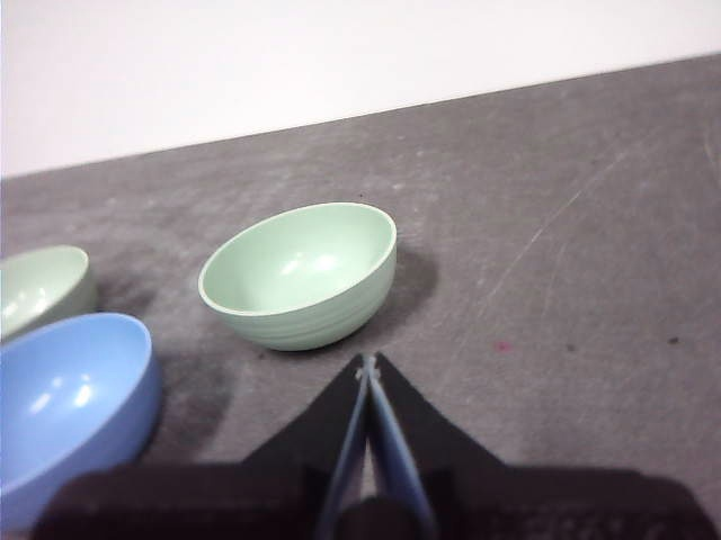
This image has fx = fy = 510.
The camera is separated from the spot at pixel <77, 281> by 385 millimetres.
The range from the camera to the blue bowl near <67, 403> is 334 millimetres.
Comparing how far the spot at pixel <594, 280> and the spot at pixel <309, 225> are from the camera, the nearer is the spot at pixel <594, 280>.
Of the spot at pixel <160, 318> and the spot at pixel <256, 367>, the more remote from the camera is the spot at pixel <160, 318>.
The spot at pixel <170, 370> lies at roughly 360 millimetres from the camera.
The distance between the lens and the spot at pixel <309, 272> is 399 millimetres.
